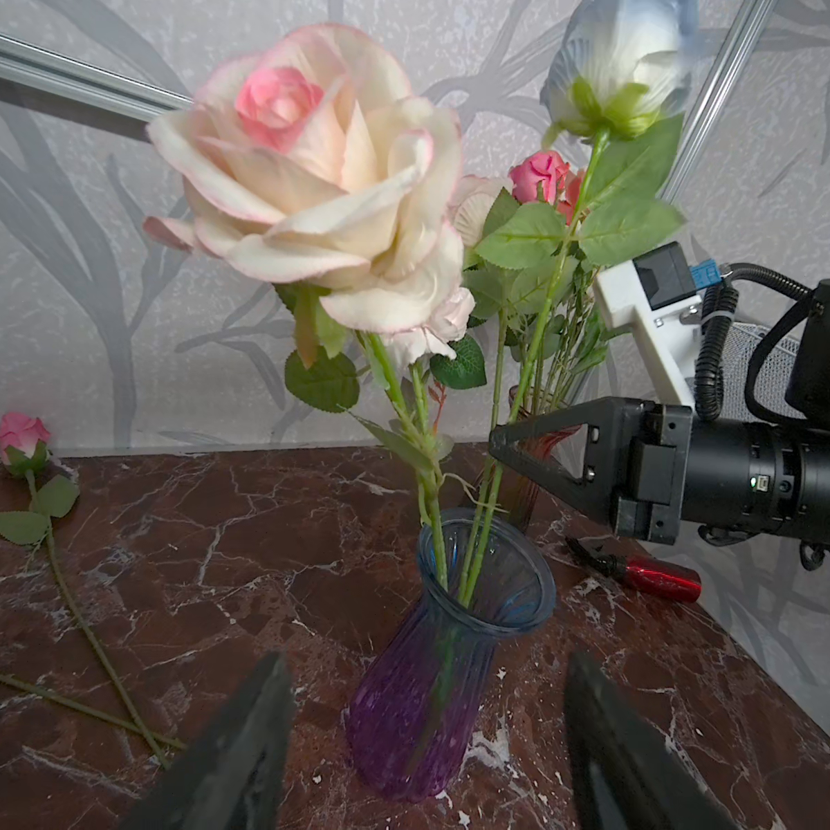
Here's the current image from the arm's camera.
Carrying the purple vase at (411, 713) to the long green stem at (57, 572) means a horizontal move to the left in the frame.
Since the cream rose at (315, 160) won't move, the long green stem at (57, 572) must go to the right in the image to meet it.
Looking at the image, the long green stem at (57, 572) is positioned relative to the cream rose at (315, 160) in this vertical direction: down.
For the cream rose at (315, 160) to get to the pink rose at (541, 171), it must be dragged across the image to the right.
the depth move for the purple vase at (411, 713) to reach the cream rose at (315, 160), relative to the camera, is closer
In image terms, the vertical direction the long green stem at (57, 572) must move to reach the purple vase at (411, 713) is down.
